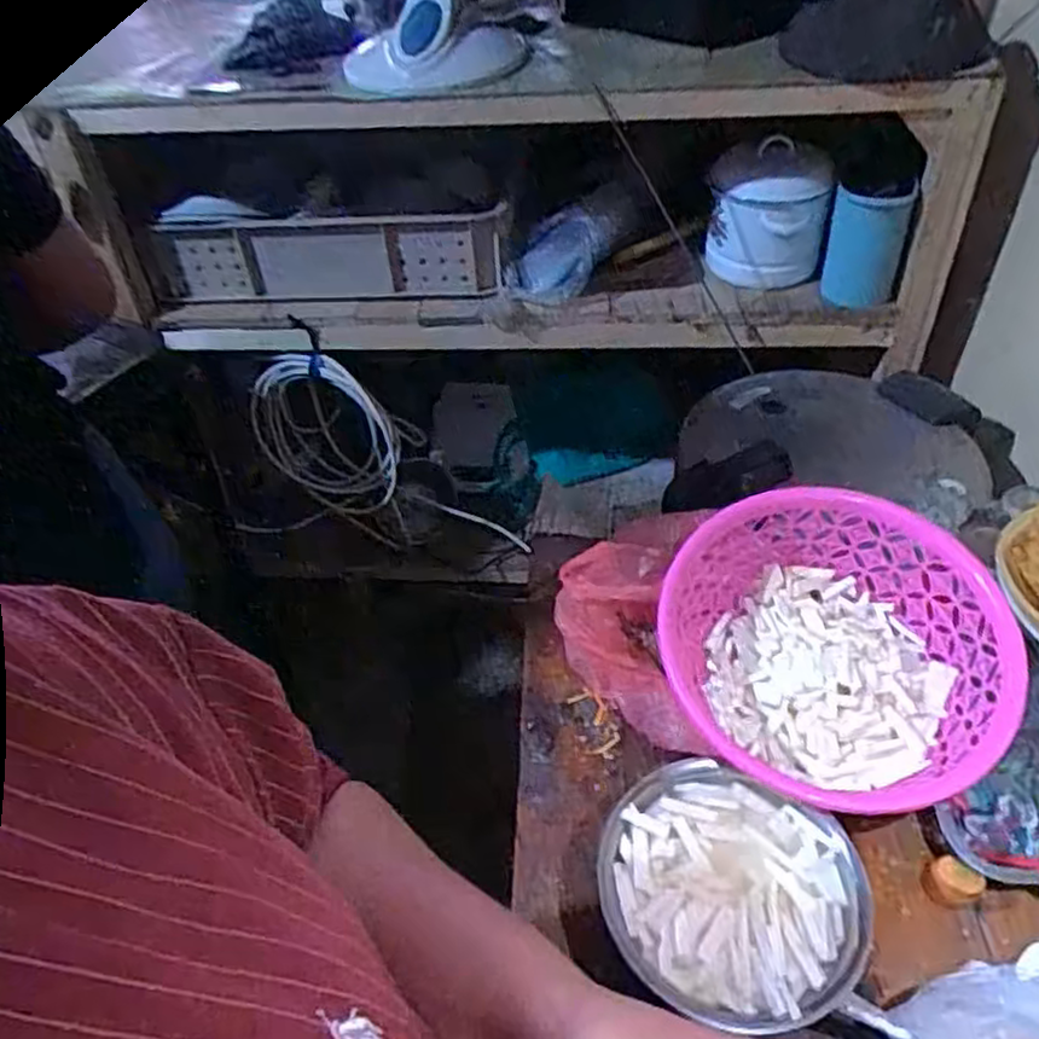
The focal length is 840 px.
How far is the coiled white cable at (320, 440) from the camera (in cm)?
157.0
